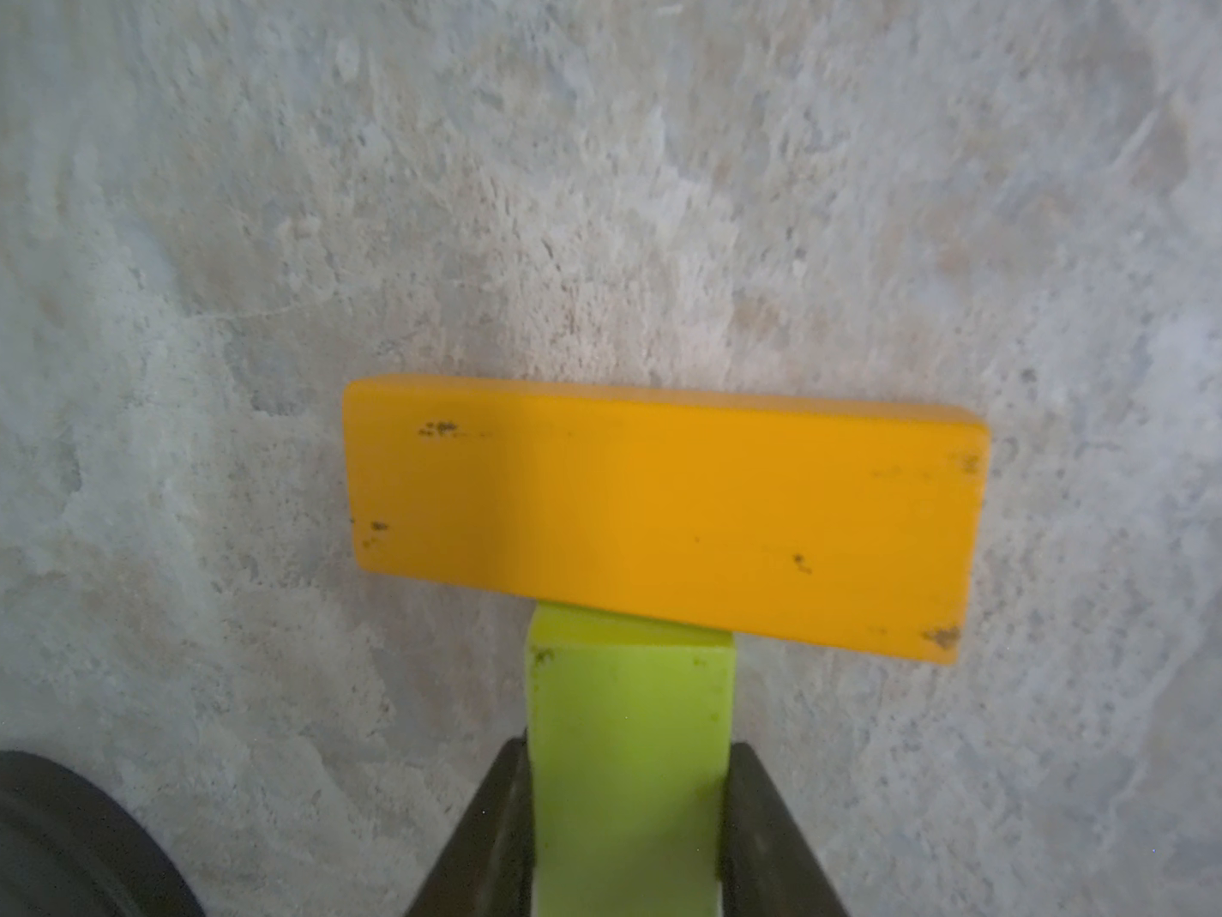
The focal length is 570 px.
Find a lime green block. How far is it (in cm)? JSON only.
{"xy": [628, 679], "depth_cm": 7.7}
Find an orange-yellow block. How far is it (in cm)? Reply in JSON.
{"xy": [771, 515], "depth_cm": 7.5}
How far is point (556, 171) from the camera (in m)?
0.086
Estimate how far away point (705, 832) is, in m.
0.080
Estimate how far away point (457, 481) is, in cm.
8.5
